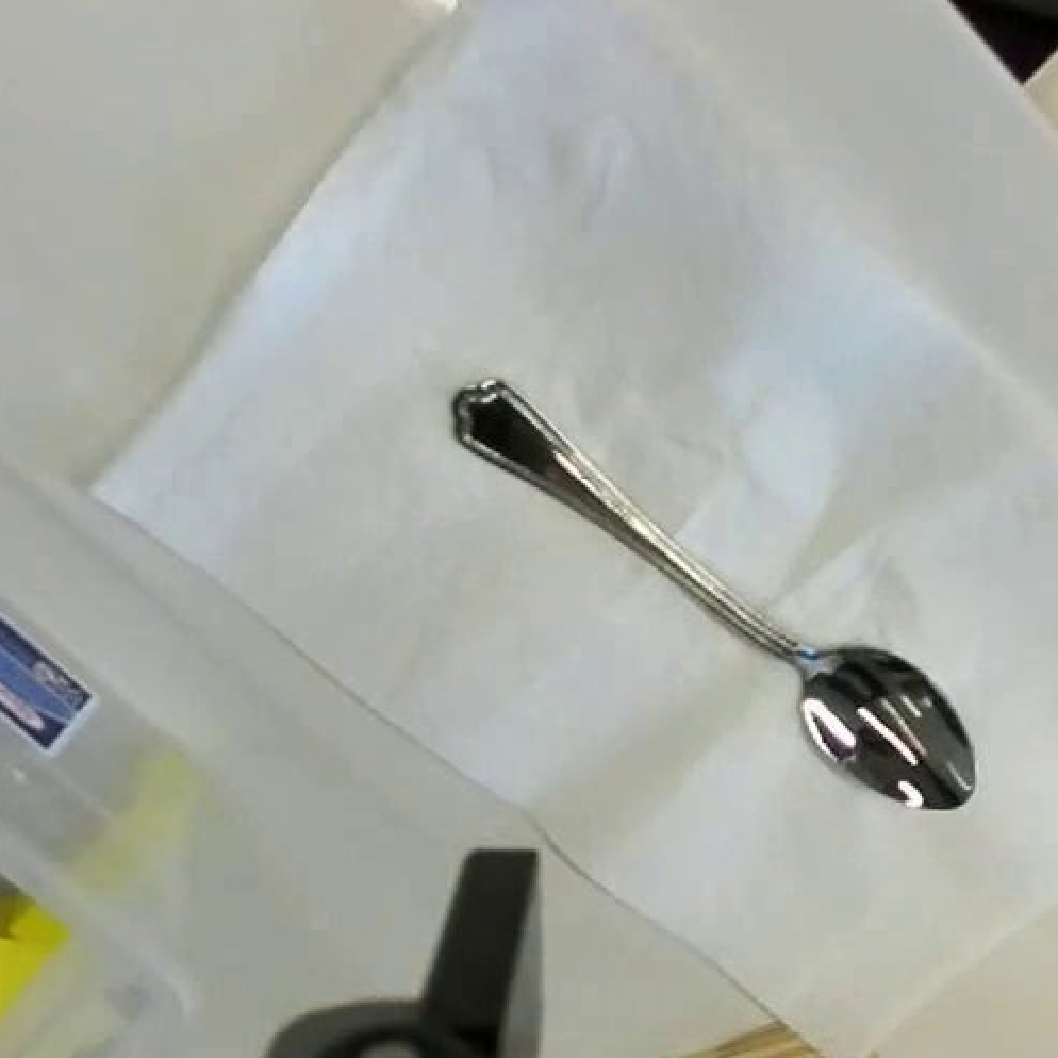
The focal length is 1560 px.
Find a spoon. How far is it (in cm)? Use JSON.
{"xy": [716, 594], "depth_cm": 41.2}
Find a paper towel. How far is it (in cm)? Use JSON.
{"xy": [565, 639], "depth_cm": 41.9}
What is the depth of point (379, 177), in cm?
36.3
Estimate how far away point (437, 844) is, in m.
0.45
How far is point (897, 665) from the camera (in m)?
0.42
